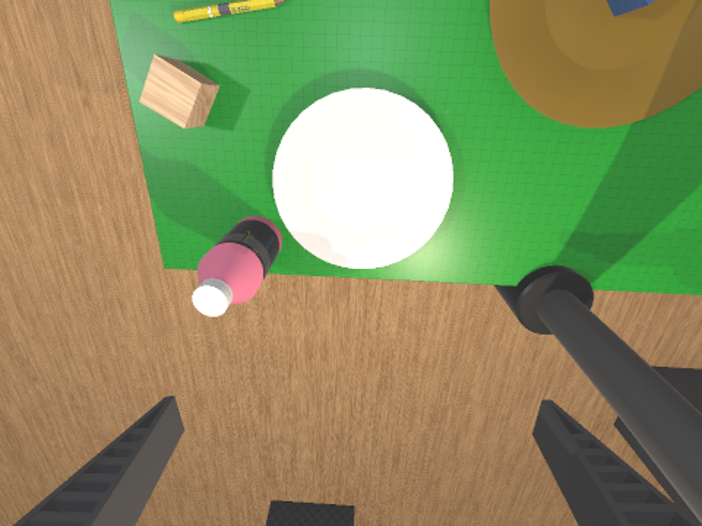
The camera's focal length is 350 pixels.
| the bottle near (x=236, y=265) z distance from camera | 12.3 in |
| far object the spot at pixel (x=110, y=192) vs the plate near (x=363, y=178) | The spot at pixel (x=110, y=192) |
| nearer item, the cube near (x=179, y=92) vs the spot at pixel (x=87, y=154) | The cube near (x=179, y=92) |
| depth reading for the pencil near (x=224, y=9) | 12.7 in |
